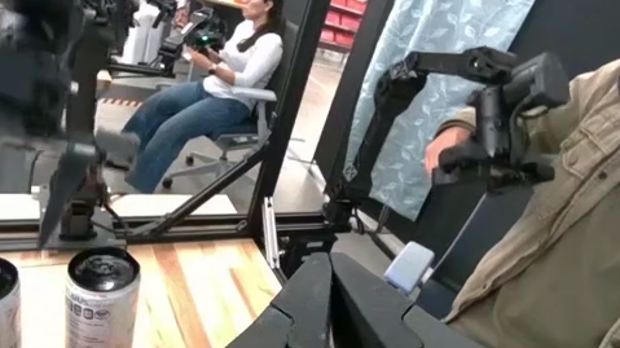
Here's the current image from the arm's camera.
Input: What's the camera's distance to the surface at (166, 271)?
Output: About 30.2 inches.
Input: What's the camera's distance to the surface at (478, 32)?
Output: About 83.6 inches.
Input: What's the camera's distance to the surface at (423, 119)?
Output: About 94.6 inches.
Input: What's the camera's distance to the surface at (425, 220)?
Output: About 97.7 inches.
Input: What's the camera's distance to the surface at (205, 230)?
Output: About 35.0 inches.
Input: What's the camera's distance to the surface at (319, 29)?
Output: About 29.8 inches.
